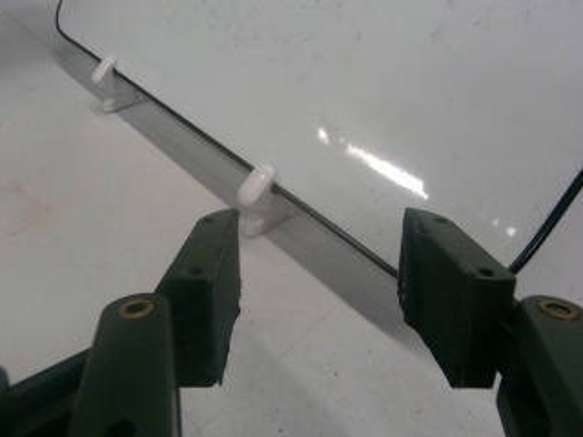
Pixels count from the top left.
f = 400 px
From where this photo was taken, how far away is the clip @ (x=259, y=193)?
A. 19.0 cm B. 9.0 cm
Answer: A
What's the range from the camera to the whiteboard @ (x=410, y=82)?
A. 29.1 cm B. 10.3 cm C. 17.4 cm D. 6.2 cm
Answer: C
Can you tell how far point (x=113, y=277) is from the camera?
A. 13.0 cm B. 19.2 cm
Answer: B
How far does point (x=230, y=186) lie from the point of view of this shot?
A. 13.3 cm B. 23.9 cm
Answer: B
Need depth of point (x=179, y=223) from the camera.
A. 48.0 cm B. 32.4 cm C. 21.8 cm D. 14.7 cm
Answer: C
